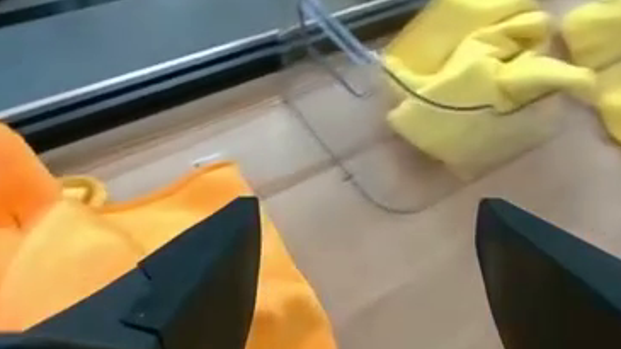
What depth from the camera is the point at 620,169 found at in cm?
40.7

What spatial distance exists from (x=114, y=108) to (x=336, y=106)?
0.154 meters

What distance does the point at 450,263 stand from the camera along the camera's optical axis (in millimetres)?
337

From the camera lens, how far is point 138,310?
0.214ft

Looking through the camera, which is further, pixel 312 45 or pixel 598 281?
pixel 312 45

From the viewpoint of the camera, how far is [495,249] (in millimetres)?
95

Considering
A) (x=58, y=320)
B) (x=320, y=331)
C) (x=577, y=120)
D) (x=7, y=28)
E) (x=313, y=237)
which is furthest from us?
(x=7, y=28)

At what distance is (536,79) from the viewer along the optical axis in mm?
323

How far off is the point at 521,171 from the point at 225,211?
33.7 cm

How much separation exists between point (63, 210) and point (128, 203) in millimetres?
56

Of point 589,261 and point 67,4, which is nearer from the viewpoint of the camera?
point 589,261

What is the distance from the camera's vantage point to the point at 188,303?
6.8 centimetres

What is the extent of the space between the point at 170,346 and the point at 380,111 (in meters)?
0.359

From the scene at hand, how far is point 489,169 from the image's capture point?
15.20 inches

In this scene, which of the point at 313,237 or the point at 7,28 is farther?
the point at 7,28

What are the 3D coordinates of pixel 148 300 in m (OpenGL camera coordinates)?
(-0.019, -0.015, -0.068)

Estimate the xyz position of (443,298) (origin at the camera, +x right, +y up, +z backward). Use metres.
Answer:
(0.077, -0.071, -0.322)

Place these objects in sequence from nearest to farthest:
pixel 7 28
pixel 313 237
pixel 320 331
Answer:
1. pixel 320 331
2. pixel 313 237
3. pixel 7 28

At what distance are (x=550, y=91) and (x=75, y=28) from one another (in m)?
1.652

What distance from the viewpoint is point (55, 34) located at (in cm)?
163.9

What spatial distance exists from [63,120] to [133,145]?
0.152 ft

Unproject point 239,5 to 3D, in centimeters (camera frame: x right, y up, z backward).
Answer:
(-24.3, 57.6, -185.2)

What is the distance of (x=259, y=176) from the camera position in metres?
0.359
